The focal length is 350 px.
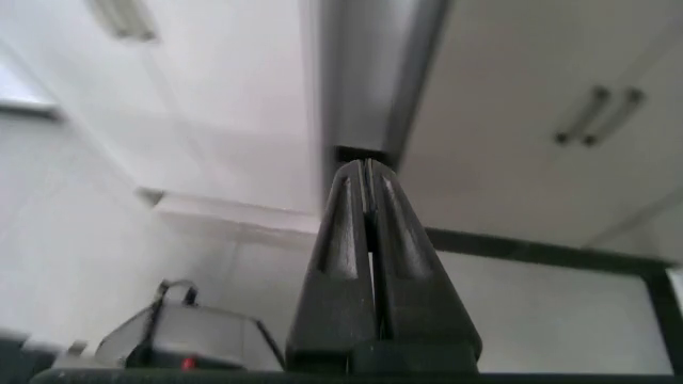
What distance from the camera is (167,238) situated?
1.063 meters

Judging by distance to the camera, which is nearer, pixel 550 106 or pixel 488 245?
pixel 550 106

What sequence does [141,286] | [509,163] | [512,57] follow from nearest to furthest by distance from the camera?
[512,57] → [509,163] → [141,286]

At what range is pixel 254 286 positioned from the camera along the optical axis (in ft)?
3.402

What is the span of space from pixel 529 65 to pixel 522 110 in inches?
4.00

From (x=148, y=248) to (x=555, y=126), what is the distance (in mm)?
1093

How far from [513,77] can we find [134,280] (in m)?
1.089

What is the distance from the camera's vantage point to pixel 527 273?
1106 mm

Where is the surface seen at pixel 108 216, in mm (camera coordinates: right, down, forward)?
(-714, 77, 1069)

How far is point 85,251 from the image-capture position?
3.408 ft

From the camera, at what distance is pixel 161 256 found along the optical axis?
104.5cm

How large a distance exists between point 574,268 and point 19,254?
1.708 meters

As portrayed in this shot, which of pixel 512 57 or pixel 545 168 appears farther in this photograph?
pixel 545 168

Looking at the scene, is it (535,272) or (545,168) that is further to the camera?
(535,272)

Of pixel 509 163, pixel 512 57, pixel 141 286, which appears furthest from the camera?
pixel 141 286

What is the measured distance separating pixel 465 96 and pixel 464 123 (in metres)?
0.069

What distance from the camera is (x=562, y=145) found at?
0.669m

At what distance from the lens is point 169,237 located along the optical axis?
1.064 meters

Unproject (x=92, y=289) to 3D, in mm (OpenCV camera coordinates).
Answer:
(-719, 286, 1006)

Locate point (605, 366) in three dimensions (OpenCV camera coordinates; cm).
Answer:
(78.1, 51.7, 102.0)

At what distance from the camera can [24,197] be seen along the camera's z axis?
1.074 m

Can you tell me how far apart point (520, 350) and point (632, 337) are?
36.1cm

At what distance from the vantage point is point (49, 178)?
3.596 ft
